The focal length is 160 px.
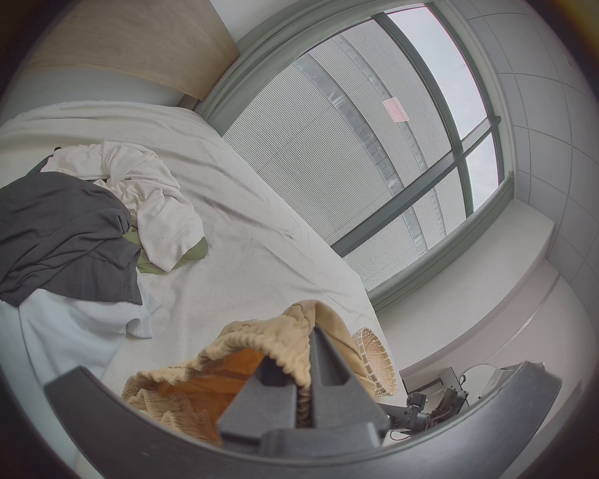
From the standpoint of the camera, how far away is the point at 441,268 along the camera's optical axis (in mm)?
1480

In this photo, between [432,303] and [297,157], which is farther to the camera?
[432,303]

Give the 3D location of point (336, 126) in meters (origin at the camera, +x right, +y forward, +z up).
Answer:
(0.276, 1.009, 0.821)

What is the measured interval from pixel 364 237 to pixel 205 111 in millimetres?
1545

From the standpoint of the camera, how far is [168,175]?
0.862ft

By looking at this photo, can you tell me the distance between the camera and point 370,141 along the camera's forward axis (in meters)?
1.07

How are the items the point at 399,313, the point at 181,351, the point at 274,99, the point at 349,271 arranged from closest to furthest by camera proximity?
the point at 181,351 → the point at 274,99 → the point at 349,271 → the point at 399,313

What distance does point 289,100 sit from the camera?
35.11 inches

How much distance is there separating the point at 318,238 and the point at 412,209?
3.092 ft

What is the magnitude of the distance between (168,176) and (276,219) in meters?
0.52

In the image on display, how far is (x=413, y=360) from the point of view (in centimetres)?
119.0

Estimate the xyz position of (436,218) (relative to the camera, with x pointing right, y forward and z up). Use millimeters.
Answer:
(1425, 1349, 220)

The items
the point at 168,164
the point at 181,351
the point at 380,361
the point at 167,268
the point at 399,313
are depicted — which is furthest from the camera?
the point at 399,313

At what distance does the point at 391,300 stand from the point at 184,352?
197.9 centimetres

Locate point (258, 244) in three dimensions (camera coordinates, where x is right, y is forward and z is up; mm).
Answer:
(-125, 494, -13)

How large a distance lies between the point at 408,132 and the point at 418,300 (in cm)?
174.9

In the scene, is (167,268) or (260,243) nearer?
(167,268)

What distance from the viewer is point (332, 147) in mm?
1089

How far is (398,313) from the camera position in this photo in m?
1.60

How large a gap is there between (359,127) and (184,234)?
51.49 inches

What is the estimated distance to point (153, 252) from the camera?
20.0cm

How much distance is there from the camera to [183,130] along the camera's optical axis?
0.52 m

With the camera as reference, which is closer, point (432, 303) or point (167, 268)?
point (167, 268)
